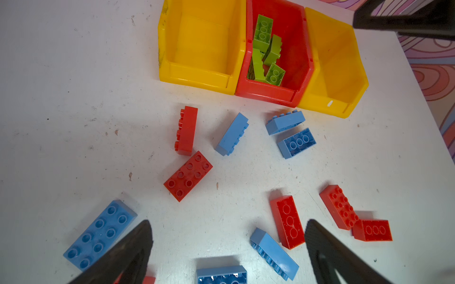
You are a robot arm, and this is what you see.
[request] A point one quarter of the way from the red lego seen at (193, 170) toward the blue lego seen at (283, 122) lies on which side of the red lego seen at (193, 170), right or left?
[reply] right
[request] Is the strip of image to the left of the blue brick seen at (93, 243) narrower than the strip to its right?
[reply] yes
[request] To tow the red lego seen at (193, 170) over to the blue brick seen at (93, 243), which way should the robot drag it, left or right?
[reply] left
[request] If each object's y is its pixel distance from the top edge of the image, which is nearer zero, the red lego seen at (193, 170) or the blue lego seen at (283, 122)?
[reply] the blue lego
[request] If you slide a card upward over the picture from the bottom, which of the blue lego seen at (283, 122) or the blue brick seen at (93, 243) disappears sooner?
[reply] the blue brick
[request] Suppose the gripper grabbed at its current spot and missed the blue lego seen at (283, 122); from the camera's view, was the miss to the left or right of the blue lego seen at (283, 122)?
[reply] left
